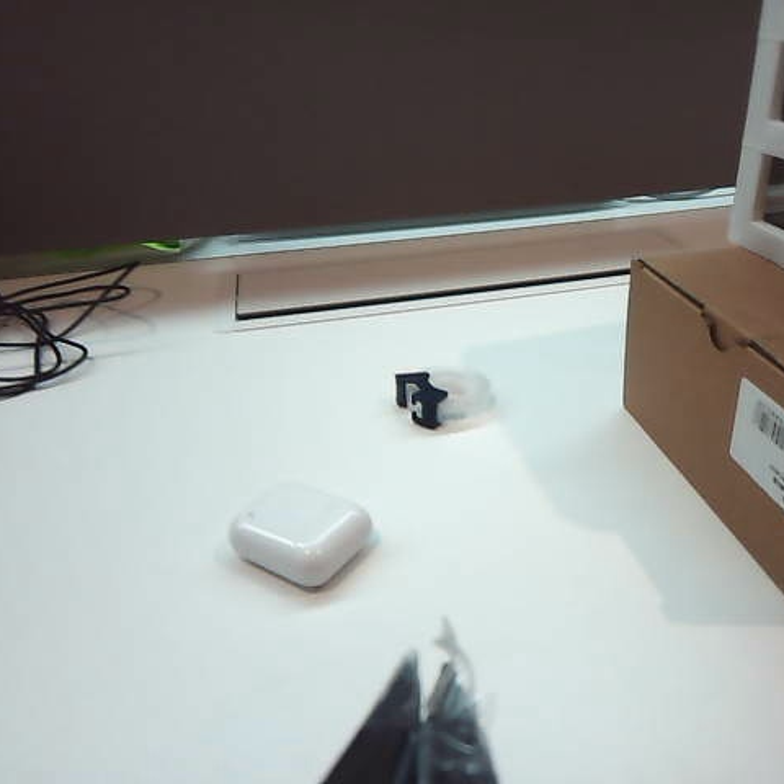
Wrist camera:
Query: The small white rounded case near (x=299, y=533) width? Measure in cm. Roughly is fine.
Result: Somewhere near 5 cm.
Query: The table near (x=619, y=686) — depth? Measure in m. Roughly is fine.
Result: About 0.27 m from the camera.
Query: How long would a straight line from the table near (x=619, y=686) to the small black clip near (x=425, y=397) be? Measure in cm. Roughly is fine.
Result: Somewhere around 19 cm.
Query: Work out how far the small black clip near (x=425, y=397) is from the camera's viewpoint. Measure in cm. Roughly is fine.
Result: Close to 41 cm.
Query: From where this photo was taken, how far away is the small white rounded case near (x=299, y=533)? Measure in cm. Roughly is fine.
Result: Somewhere near 31 cm.
